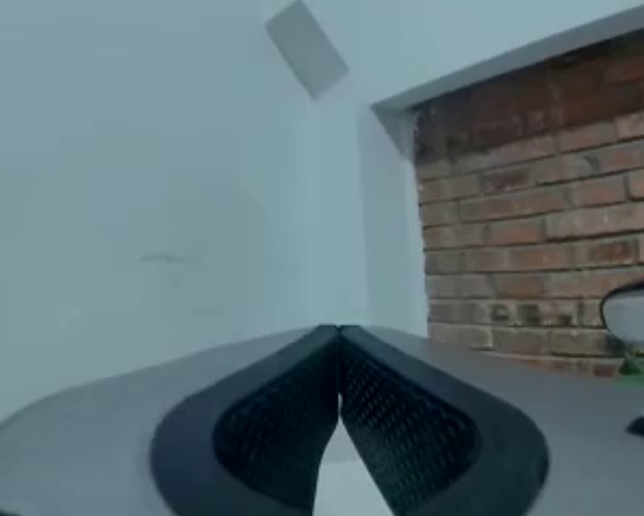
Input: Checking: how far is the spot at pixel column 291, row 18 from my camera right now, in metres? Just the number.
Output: 0.625
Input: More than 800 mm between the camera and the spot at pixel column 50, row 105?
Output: no
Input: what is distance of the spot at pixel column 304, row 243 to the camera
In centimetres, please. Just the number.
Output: 77.9
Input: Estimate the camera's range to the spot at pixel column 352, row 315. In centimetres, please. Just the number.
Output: 74.0
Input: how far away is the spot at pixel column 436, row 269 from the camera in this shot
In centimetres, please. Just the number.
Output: 80.2
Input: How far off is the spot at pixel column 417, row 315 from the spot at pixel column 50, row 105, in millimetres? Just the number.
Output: 885
